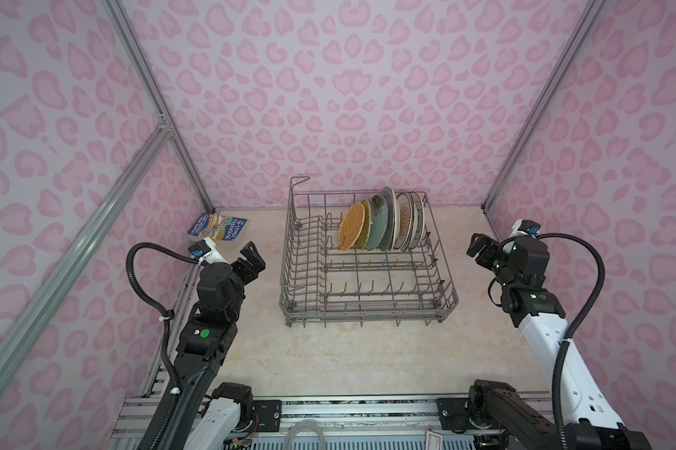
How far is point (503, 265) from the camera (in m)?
0.66
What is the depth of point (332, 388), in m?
0.80
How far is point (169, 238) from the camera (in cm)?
99.5
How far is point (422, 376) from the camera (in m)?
0.82
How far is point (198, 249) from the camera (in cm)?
60.1
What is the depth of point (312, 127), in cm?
99.6
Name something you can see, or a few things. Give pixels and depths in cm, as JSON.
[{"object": "grey metal frame post", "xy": [169, 123], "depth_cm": 93.0}, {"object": "colourful book", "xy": [217, 228], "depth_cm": 113.1}]
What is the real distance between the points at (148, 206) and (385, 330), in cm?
82.2
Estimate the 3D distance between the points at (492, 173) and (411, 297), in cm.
60.8
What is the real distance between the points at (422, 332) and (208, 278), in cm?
66.0
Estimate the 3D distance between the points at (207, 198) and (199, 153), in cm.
20.4
